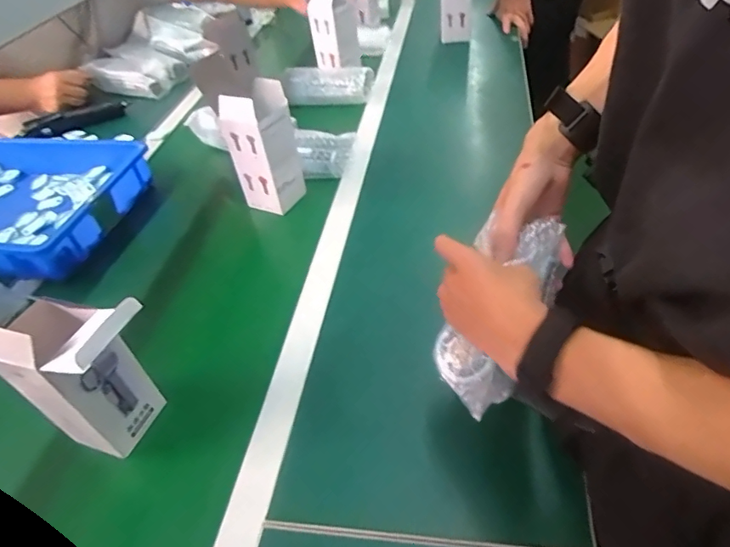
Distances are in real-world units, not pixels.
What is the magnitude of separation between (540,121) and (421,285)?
1.215ft

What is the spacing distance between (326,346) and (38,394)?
0.289m

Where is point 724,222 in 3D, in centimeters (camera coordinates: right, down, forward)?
(17.6, -2.5, 23.7)

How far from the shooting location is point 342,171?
869 mm

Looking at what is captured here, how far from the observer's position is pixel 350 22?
111.7 centimetres

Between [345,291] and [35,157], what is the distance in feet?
2.168

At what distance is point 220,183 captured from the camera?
0.915 m

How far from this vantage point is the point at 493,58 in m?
1.261

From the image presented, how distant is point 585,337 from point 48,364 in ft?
1.385

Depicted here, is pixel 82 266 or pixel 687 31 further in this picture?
pixel 82 266

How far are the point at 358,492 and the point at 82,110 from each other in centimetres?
105.3

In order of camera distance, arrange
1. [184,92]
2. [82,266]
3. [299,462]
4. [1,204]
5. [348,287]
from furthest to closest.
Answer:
[184,92], [1,204], [82,266], [348,287], [299,462]

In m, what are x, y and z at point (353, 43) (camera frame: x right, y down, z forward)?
(-0.023, -0.525, 1.155)

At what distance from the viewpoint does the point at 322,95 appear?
108.0 cm

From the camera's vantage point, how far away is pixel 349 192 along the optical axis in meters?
0.851

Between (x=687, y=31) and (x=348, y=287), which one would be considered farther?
(x=348, y=287)

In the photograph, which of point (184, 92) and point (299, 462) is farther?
point (184, 92)

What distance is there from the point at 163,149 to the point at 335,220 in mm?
436

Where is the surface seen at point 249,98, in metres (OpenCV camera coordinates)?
(-0.160, -0.244, 0.714)

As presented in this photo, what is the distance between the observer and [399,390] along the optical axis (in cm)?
59.8

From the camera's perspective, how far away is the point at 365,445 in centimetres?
54.1

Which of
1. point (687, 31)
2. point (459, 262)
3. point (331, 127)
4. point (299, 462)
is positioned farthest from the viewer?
point (331, 127)

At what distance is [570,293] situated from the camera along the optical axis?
0.470 metres
